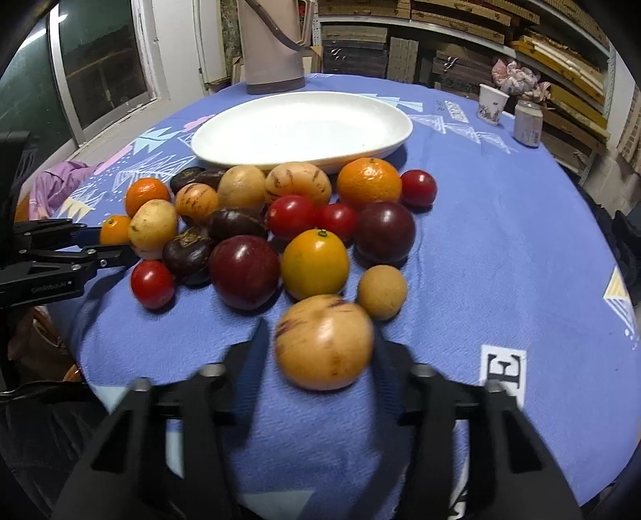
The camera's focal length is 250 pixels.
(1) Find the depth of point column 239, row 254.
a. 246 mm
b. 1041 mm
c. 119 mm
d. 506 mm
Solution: c. 119 mm
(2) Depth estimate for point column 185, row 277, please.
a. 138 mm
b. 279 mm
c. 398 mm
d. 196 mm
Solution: a. 138 mm
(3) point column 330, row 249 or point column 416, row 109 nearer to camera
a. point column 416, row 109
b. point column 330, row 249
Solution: b. point column 330, row 249
